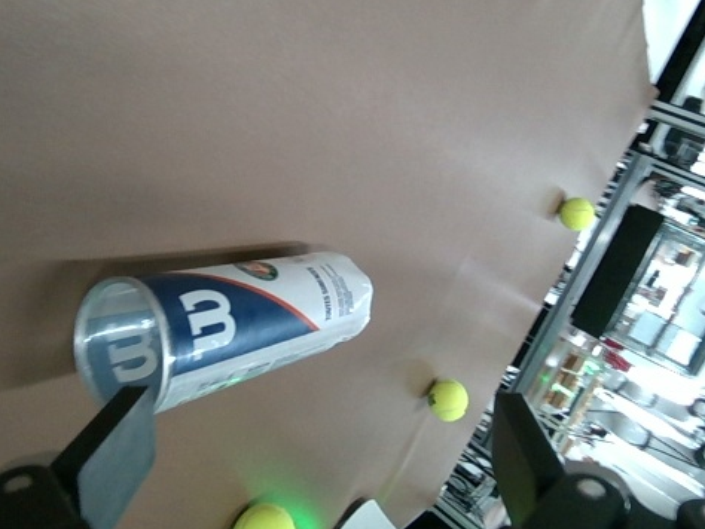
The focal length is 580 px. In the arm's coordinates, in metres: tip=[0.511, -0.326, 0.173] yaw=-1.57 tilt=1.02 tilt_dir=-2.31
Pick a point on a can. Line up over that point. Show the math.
Can: at (231, 326)
Going straight down, the gripper lands at: (16, 180)
Error right in the image ≈ 0.050 m
Error up in the image ≈ -0.102 m
Image right, in the arm's axes = (cos(yaw), sin(yaw)) = (cos(-1.57), sin(-1.57)) = (0.001, -1.000)
Image up, in the arm's axes = (-sin(yaw), cos(yaw)) = (1.000, 0.001)
Move = error right · image right + error up · image up = 0.050 · (0.001, -1.000) + (-0.102) · (1.000, 0.001) = (-0.102, -0.050) m
Target = tip + move = (0.511, -0.326) + (-0.102, -0.050) = (0.409, -0.376) m
Length of the move = √((-0.102)² + (-0.050)²) = 0.114 m
Lined up already (within 0.02 m)? 0.114 ≥ 0.02, so no
